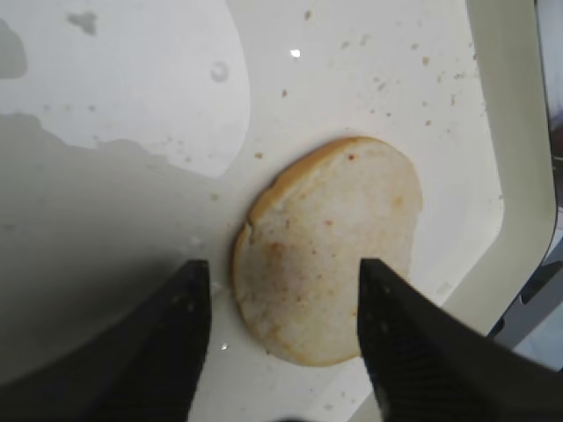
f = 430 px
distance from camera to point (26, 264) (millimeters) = 109
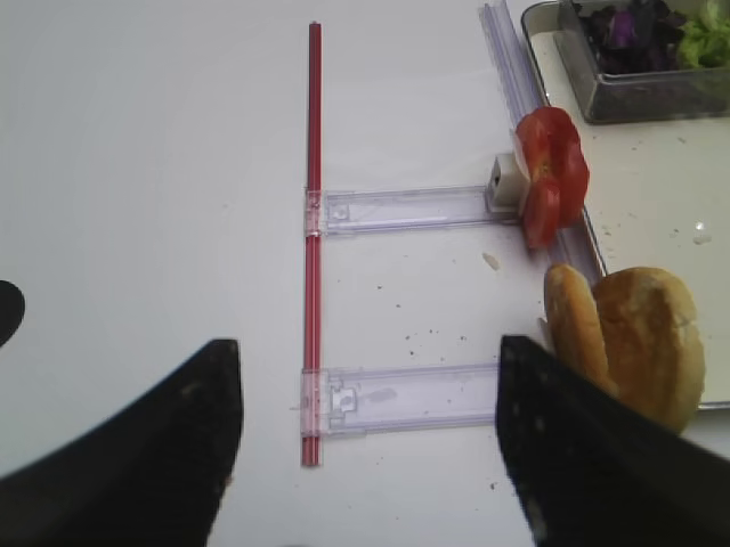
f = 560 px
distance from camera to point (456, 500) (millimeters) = 302
